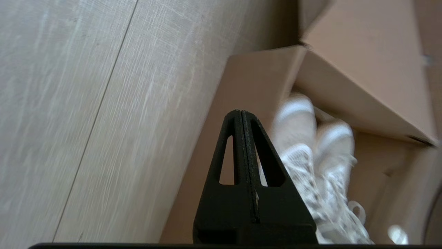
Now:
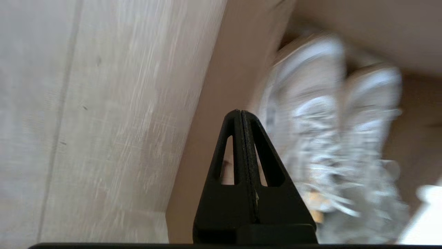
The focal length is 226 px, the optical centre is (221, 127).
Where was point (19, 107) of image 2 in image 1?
out of view
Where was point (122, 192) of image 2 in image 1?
out of view
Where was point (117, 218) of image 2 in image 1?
out of view
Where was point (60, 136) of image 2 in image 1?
out of view
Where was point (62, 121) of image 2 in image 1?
out of view
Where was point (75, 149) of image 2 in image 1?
out of view
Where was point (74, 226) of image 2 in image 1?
out of view
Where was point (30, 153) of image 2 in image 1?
out of view
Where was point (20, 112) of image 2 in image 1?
out of view
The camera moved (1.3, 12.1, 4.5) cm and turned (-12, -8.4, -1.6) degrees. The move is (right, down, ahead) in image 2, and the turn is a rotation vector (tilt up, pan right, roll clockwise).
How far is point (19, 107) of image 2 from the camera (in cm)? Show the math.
In image 1: out of view, so can't triangulate
Depth ≈ 24.8 cm
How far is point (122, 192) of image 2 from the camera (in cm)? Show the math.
In image 1: out of view, so can't triangulate
Depth ≈ 33.0 cm
